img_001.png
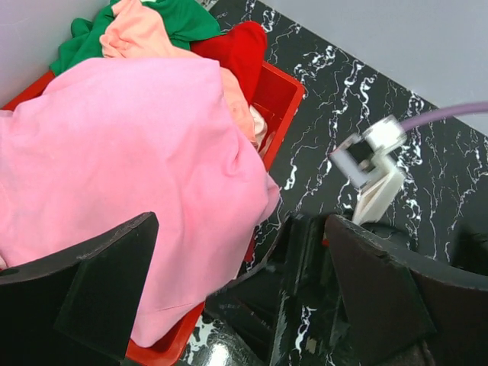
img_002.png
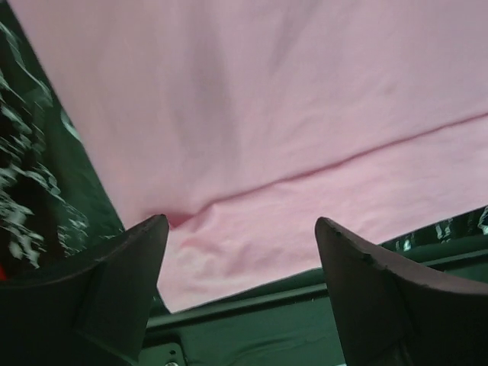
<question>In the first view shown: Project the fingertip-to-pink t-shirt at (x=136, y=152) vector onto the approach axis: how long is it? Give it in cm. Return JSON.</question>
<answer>{"estimate_cm": 12.5}</answer>
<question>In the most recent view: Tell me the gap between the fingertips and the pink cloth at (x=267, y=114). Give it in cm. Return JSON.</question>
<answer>{"estimate_cm": 13.2}</answer>
